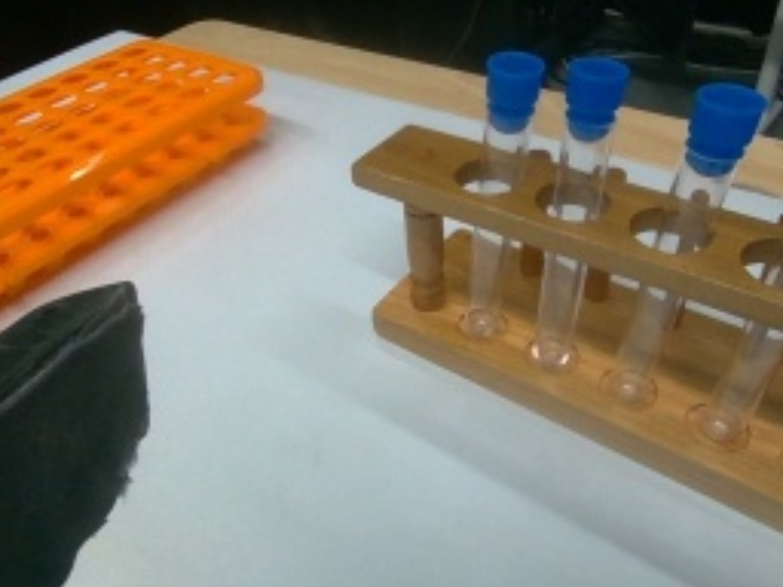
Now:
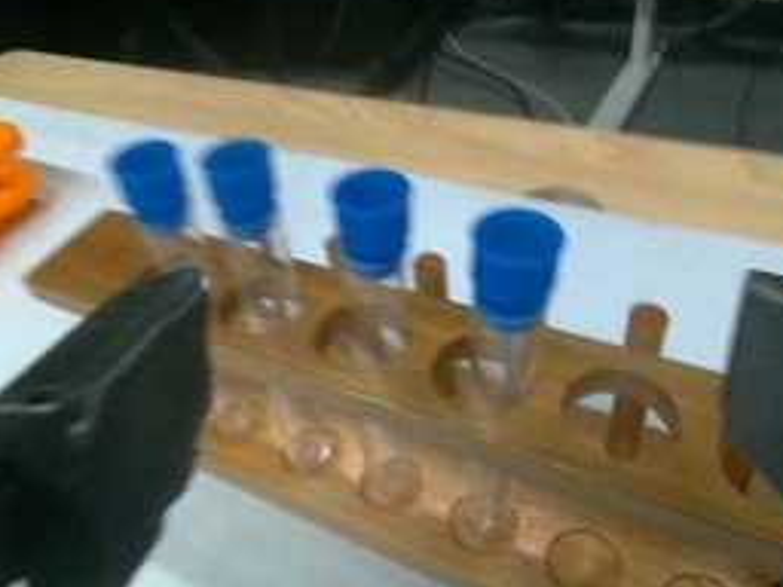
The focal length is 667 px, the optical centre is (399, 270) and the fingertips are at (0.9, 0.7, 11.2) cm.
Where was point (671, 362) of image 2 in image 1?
out of view
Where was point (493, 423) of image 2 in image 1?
out of view
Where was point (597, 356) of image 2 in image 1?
out of view
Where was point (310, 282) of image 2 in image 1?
[614, 190]
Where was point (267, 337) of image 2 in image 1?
[585, 225]
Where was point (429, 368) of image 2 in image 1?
[738, 257]
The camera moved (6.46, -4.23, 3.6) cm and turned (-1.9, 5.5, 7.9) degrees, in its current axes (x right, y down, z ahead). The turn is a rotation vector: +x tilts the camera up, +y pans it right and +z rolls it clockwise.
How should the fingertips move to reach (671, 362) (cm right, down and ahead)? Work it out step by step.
Same point in image 1: out of view, so can't triangulate
Depth by eye: about 14.1 cm
Right of the camera = (x - centre x) * depth / focal length = (671 - 399) * 14.1 / 667 = 5.7 cm
Down from the camera = (y - centre y) * depth / focal length = (362 - 270) * 14.1 / 667 = 1.9 cm
Offset = (right, down, depth) - fingertips = (5.7, 1.9, 14.1) - (0.9, 0.7, 11.2) = (4.8, 1.2, 2.9) cm
Would the fingertips close on that exact spot? no
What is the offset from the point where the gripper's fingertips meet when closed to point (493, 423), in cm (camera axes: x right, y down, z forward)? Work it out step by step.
Same point in image 1: out of view, so can't triangulate
Depth by eye: about 13.7 cm
Right of the camera = (x - centre x) * depth / focal length = (493 - 399) * 13.7 / 667 = 1.9 cm
Down from the camera = (y - centre y) * depth / focal length = (423 - 270) * 13.7 / 667 = 3.1 cm
Offset = (right, down, depth) - fingertips = (1.9, 3.1, 13.7) - (0.9, 0.7, 11.2) = (1.0, 2.4, 2.5) cm
Would the fingertips close on that exact spot? no
